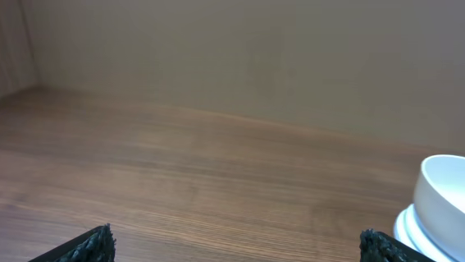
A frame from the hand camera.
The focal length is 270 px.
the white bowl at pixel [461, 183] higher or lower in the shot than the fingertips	Higher.
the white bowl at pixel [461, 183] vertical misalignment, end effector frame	Down 12.7 cm.
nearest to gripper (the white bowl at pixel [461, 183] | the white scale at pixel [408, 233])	The white scale.
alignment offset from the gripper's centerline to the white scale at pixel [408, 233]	Right 19.8 cm, down 15.9 cm.
